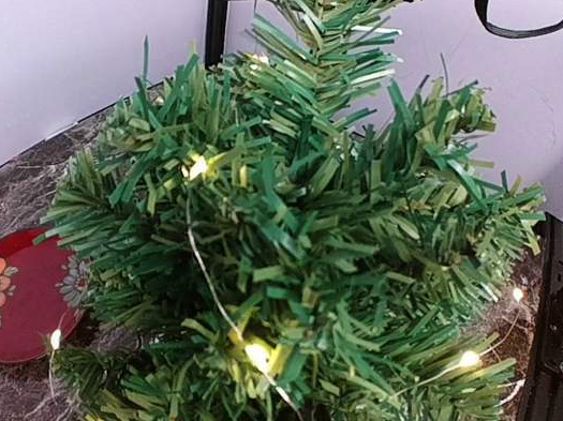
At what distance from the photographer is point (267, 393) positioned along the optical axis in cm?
7.5

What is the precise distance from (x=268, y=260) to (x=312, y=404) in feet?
0.124

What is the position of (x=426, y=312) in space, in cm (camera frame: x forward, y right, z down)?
(11.5, 4.9, 3.4)

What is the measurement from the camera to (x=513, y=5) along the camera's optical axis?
1.287 ft

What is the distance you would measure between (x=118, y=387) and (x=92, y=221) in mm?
80

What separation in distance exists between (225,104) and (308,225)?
0.132ft

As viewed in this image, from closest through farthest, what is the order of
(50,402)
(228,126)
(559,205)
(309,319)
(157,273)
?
(309,319), (228,126), (157,273), (50,402), (559,205)

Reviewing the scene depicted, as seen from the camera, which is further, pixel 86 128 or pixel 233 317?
pixel 86 128

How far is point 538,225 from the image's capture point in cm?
49.0

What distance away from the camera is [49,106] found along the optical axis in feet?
1.619

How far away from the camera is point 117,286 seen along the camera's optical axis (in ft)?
0.410

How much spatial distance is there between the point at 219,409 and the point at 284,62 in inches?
3.84

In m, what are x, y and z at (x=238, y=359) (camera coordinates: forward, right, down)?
(0.075, -0.009, 0.032)

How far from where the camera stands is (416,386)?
104 mm

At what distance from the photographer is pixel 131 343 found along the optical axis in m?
0.292

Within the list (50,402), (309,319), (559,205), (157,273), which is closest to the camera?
(309,319)

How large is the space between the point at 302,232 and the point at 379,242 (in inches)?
0.85

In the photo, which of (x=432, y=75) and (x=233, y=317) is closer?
(x=233, y=317)

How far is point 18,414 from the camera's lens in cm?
22.2

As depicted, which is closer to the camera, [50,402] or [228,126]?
[228,126]

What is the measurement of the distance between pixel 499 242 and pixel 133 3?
0.643 metres

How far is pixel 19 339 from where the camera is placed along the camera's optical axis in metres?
0.264

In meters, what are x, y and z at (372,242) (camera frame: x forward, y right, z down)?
(0.087, 0.022, 0.008)
